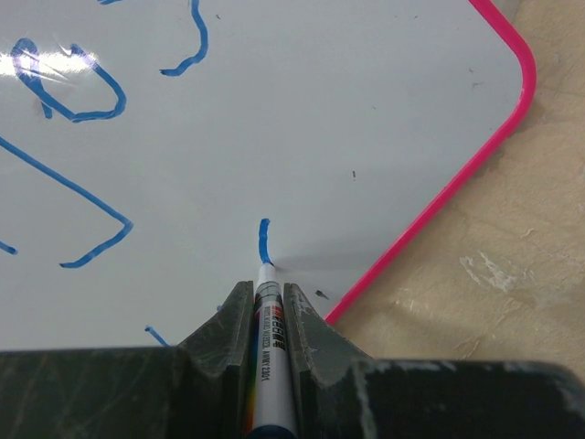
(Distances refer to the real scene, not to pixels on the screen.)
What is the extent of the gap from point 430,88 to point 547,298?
101mm

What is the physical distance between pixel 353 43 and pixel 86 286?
16.1 centimetres

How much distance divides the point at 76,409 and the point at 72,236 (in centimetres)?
16.4

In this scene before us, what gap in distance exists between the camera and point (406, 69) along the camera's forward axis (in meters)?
0.17

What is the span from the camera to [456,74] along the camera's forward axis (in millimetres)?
170

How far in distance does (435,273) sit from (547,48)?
0.12 metres

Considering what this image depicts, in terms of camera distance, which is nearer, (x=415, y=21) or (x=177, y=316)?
(x=415, y=21)

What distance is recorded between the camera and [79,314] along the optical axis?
7.35 inches

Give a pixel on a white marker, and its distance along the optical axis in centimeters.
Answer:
(269, 321), 10.1 centimeters

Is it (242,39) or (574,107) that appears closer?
(242,39)

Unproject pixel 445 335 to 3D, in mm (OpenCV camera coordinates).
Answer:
(72, 54, 188)

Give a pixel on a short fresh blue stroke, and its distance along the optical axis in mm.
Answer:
(262,239), 185 mm

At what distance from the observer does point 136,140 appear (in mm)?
164

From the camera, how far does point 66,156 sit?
6.39 inches

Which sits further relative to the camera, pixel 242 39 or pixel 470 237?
pixel 470 237

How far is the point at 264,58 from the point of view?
160mm

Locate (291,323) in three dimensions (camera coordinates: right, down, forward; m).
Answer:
(0.000, 0.026, 0.101)

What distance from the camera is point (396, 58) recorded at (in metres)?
0.17

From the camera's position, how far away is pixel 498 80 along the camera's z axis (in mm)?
172
